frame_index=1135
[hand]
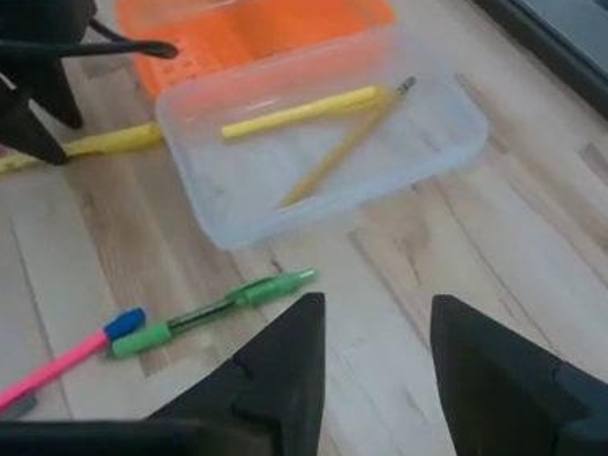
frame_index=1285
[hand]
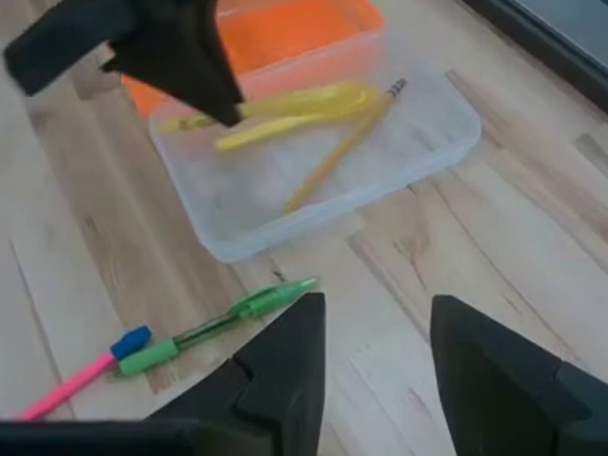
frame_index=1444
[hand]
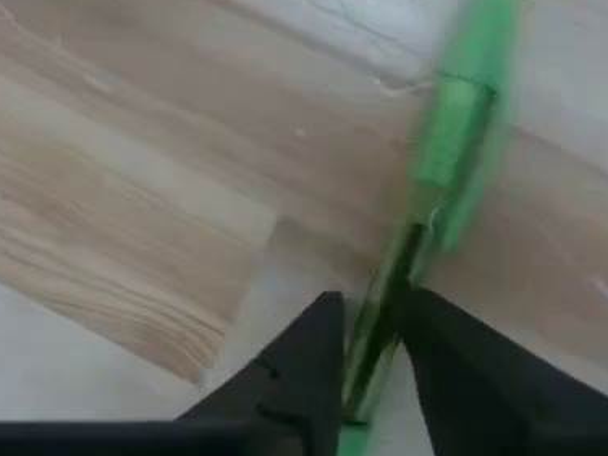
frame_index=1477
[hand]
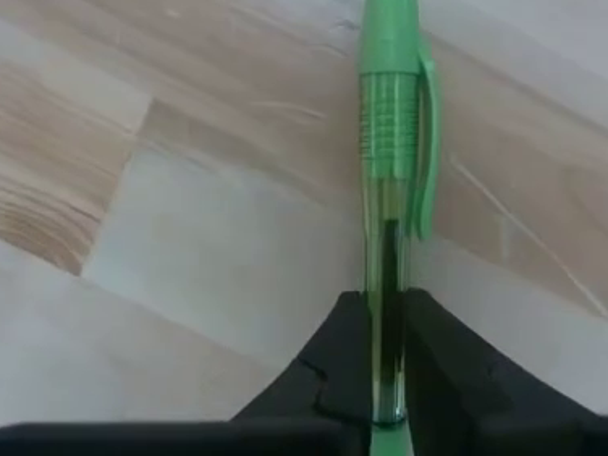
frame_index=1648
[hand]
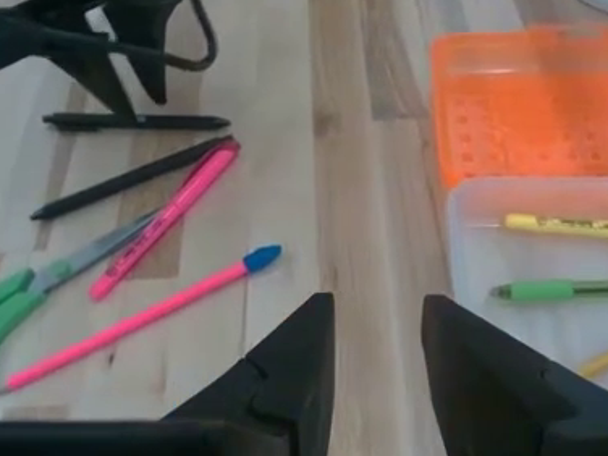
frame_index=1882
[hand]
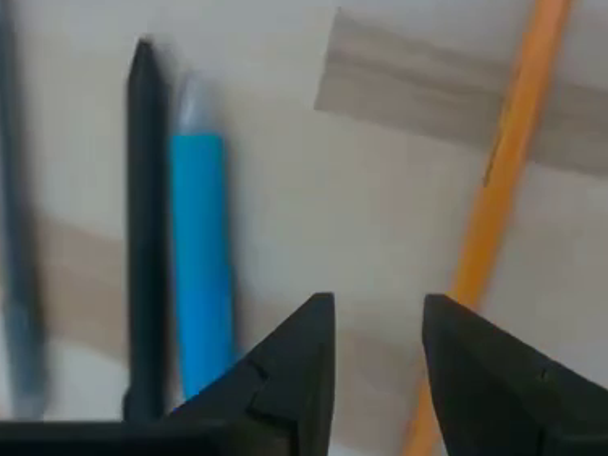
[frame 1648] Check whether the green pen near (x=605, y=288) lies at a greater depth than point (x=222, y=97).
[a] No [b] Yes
[a] No

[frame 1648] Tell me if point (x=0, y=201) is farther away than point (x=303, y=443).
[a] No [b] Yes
[b] Yes

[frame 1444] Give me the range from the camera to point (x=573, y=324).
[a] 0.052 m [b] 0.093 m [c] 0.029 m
[b] 0.093 m

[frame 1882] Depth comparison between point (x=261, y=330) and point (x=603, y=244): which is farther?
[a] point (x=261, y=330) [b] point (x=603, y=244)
[a] point (x=261, y=330)

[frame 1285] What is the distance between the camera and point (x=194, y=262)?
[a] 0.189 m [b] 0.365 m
[b] 0.365 m

